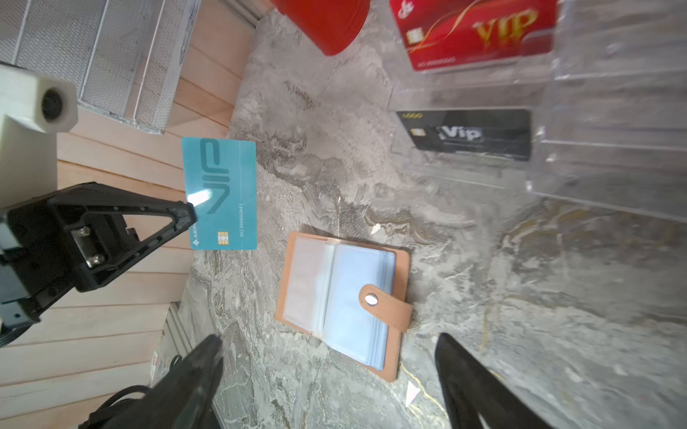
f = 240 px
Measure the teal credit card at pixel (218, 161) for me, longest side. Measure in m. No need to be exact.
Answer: It's about 0.08 m long.
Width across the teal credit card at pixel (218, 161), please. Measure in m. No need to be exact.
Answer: Around 0.05 m, I'd say.
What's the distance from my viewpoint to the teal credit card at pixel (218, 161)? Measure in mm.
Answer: About 182 mm from the camera.
